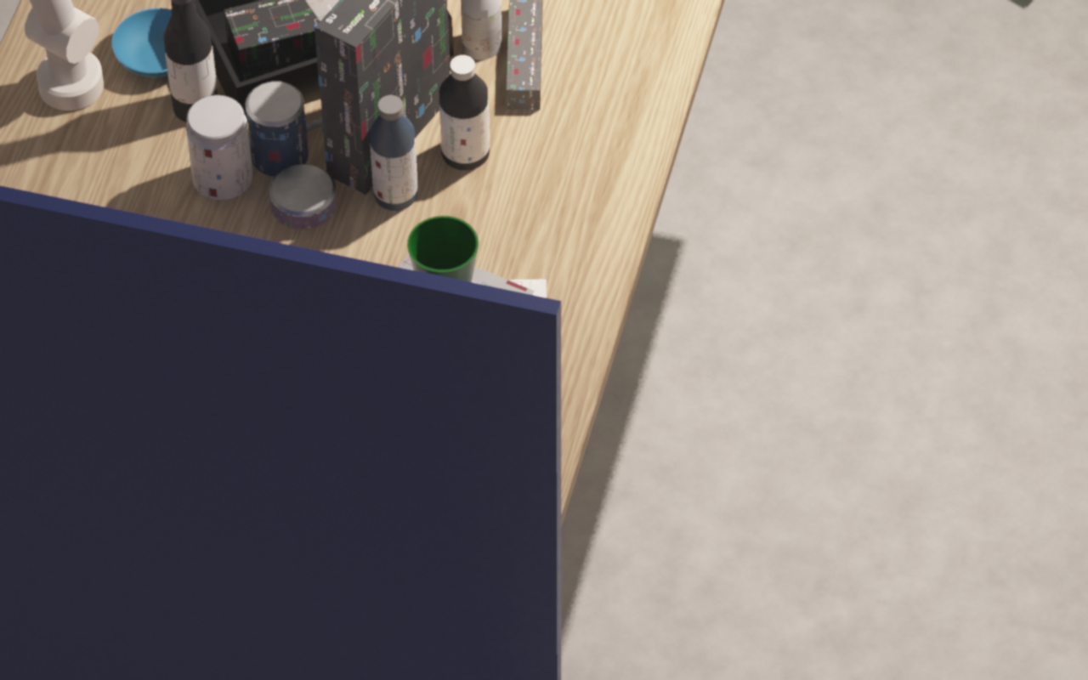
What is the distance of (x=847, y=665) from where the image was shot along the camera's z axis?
5045 mm

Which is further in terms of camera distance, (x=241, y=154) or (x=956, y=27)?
(x=956, y=27)

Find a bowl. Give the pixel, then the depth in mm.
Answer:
(143, 42), 4759 mm

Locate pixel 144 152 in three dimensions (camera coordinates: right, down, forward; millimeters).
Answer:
(-518, -243, 4652)

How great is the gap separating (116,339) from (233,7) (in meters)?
0.783

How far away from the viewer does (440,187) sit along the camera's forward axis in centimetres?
461.5

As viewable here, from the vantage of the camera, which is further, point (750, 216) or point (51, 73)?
point (750, 216)

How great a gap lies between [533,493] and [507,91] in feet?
2.278

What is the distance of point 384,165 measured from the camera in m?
4.521

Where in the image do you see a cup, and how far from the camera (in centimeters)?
(444, 247), 436.8 centimeters

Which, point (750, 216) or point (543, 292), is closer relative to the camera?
point (543, 292)

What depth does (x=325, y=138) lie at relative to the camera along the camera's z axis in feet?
14.974

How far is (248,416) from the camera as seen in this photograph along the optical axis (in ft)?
13.818

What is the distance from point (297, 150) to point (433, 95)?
0.196 meters

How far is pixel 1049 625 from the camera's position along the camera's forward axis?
5083 millimetres

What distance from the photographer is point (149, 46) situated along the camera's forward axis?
4755 millimetres

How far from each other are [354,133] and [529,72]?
285mm

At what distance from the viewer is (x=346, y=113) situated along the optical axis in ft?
14.748

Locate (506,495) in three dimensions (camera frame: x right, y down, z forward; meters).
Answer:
(-0.044, 0.182, 4.203)
